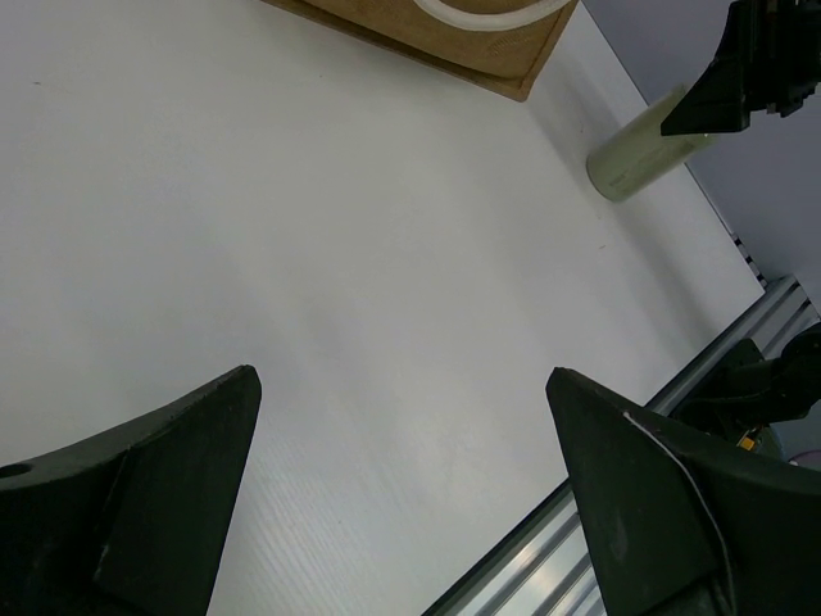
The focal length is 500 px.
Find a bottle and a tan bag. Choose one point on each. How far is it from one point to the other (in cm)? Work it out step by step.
Bottle: at (636, 154), depth ≈ 52.5 cm
Tan bag: at (500, 60), depth ≈ 49.1 cm
Difference across the image ≈ 17.1 cm
Depth difference = 52.5 − 49.1 = 3.4 cm
Total distance = √(difference across the image² + depth difference²) = √(17.1² + 3.4²) = 17.4 cm
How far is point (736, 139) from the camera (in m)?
0.70
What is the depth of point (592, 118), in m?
0.62
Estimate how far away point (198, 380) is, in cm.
30.8
